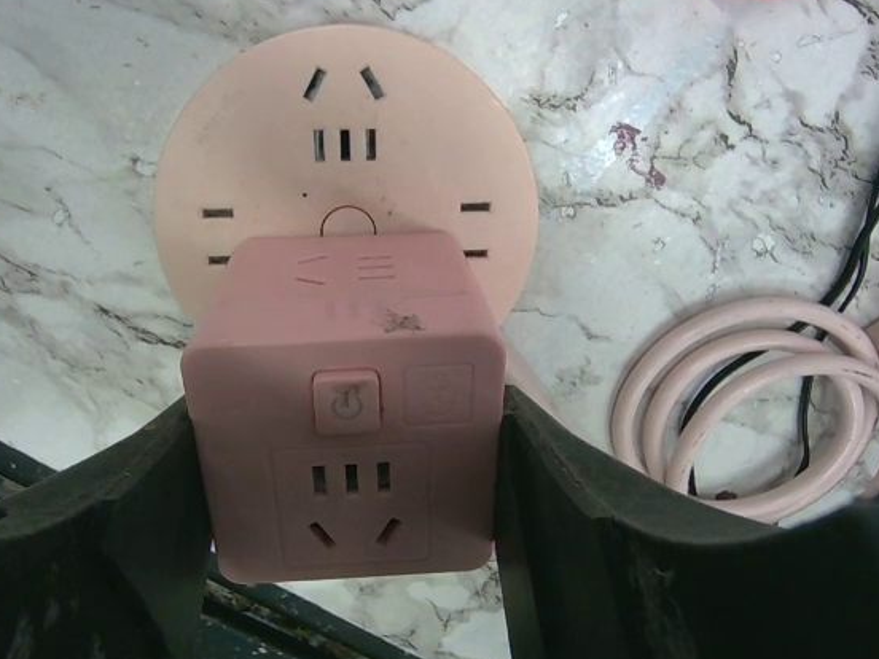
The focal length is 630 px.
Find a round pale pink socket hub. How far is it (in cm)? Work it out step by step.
Position in the image: (363, 121)
Edge pixels: (158, 170), (532, 174)
Size in pixels = √((532 - 158)² + (174 - 170)²) = 374 px
Physical size ≈ 9.9 cm
Distance from the camera = focal length × physical size / size in pixels = 630 × 9.9 / 374 = 16.7 cm
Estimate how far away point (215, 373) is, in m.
0.111
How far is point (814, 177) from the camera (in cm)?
19.4
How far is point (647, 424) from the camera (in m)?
0.222
